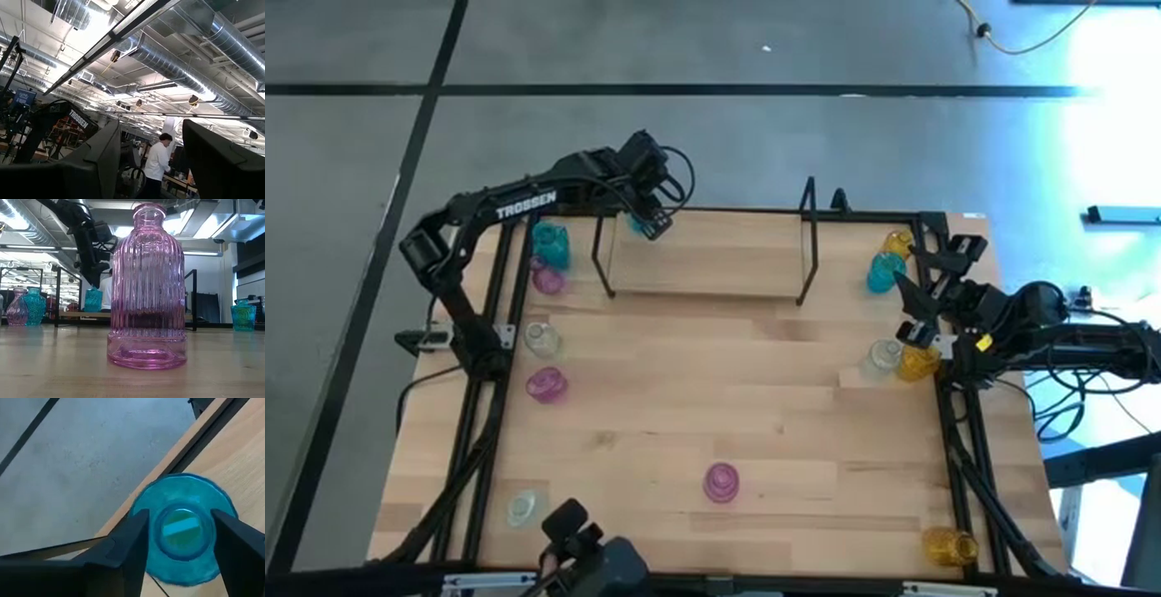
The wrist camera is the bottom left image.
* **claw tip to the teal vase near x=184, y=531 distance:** 1.1 centimeters
